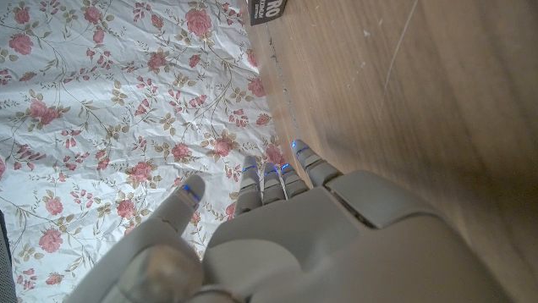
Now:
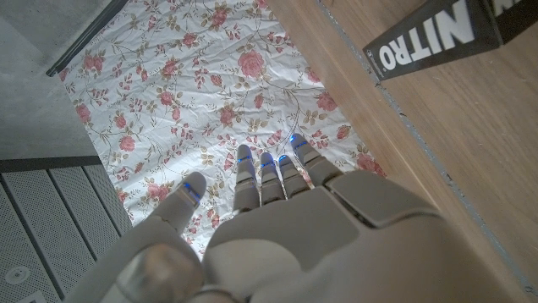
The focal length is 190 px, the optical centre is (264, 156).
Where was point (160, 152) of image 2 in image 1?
[63, 70]
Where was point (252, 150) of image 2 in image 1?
[172, 105]
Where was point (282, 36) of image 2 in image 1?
[236, 12]
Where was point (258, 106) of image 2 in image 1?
[192, 65]
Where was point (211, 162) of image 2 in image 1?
[122, 102]
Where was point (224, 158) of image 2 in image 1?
[138, 103]
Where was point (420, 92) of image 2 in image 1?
[288, 58]
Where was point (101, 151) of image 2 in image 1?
out of view
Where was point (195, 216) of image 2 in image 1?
[81, 152]
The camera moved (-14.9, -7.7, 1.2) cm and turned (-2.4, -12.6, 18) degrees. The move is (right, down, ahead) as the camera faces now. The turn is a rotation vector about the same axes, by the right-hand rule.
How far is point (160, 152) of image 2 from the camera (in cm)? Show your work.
Match in image 1: (63, 70)
Lens distortion: small, but non-square pixels can throw off triangulation
Estimated depth ~ 69.9 cm
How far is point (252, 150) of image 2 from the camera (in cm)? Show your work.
Match in image 1: (172, 105)
Lens distortion: small
Without the rotation = (172, 105) rotated by (2.4, 12.6, -18) degrees = (207, 124)
Disparity in x = 207 - 252 = -45 px
Pixels from centre = 207 - 264 = -57 px
Depth = (focal length * move right - pixels from centre * move ahead) / disparity = (190 * (-14.9) - (-57) * 1.2) / (-45) = (-2831 - (-68.4)) / (-45) = -2762.6 / (-45) = 61.4 cm
